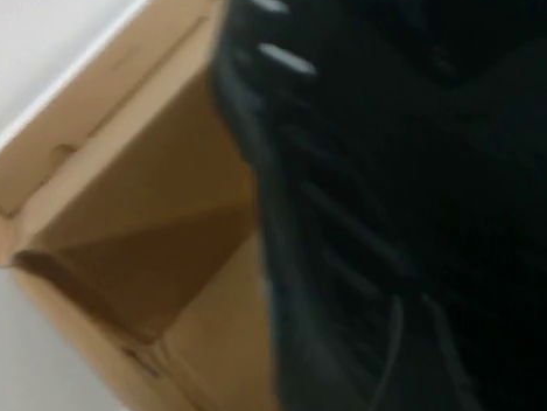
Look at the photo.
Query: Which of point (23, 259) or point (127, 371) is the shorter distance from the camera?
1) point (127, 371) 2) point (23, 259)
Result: 1
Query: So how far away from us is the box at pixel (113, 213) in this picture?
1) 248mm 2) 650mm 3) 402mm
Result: 3
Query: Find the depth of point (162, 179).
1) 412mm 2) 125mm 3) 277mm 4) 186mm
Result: 1
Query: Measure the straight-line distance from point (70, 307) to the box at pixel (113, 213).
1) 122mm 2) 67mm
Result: 2
